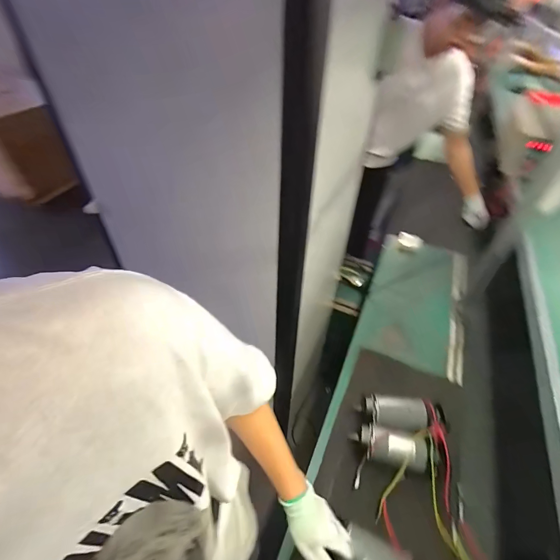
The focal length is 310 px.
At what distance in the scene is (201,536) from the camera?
12.35 inches

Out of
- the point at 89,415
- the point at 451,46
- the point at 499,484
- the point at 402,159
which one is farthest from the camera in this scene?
the point at 402,159

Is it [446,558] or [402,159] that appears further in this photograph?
[402,159]

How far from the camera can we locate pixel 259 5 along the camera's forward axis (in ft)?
1.27

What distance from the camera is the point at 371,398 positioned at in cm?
85.1

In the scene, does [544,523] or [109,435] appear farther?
[544,523]

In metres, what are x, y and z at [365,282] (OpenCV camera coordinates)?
(0.420, 0.011, 1.543)

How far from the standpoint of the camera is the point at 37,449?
0.552ft

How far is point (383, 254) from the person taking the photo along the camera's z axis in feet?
4.67

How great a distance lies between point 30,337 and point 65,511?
118mm

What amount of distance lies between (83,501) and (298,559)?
0.79m

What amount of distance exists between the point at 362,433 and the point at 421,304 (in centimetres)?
65.6

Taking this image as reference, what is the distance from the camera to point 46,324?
17.1 centimetres

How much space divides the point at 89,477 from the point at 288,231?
53.3 cm

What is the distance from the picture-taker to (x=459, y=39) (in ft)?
3.43

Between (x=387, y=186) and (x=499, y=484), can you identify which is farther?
(x=387, y=186)

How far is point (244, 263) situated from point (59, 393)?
0.58 m

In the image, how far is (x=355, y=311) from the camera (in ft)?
4.62

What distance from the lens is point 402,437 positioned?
0.77 meters

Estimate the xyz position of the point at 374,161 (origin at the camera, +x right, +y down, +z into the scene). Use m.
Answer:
(0.441, -0.550, 1.459)

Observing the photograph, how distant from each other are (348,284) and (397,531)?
100.5cm

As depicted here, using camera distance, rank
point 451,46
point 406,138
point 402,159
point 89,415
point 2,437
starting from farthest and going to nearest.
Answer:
point 402,159, point 406,138, point 451,46, point 89,415, point 2,437

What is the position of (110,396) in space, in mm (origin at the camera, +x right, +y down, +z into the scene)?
(-102, 70, 189)
